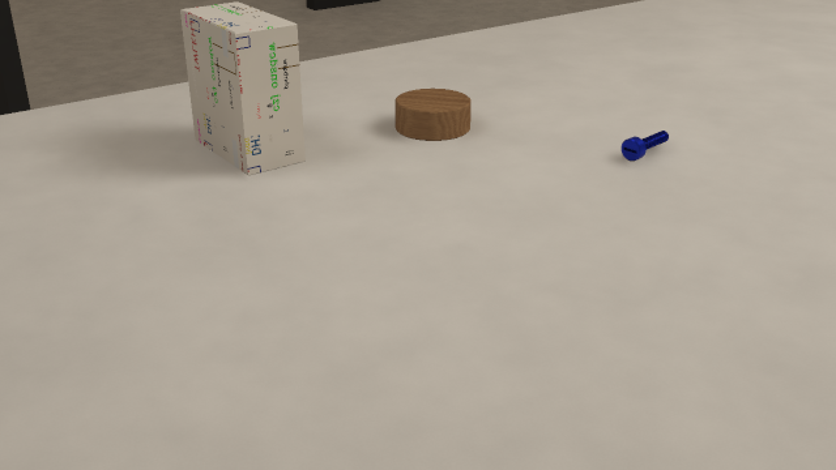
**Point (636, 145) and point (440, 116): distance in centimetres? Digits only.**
13.3

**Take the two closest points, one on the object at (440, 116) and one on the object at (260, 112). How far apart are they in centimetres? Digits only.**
8.0

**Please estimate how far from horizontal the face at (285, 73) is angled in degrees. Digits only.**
90

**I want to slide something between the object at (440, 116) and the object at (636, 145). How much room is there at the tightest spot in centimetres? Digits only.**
11.0

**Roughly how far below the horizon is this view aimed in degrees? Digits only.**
26

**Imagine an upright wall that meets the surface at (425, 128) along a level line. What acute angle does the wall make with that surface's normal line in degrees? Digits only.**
90

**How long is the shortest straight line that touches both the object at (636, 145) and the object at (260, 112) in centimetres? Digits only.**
20.8

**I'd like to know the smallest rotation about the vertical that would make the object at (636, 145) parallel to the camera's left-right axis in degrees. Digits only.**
43

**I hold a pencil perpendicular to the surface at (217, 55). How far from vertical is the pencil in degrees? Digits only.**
90

